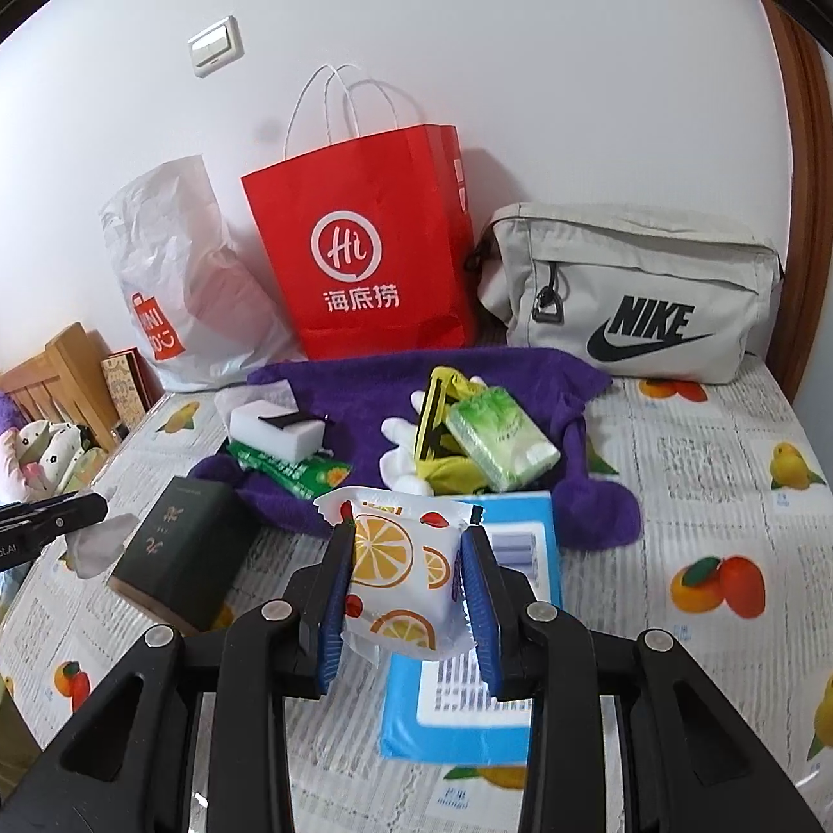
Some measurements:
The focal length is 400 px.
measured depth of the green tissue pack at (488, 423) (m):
0.28
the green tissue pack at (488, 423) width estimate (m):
0.08
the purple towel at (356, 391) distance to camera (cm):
45
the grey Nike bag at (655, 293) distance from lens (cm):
32
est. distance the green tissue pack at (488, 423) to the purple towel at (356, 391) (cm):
21
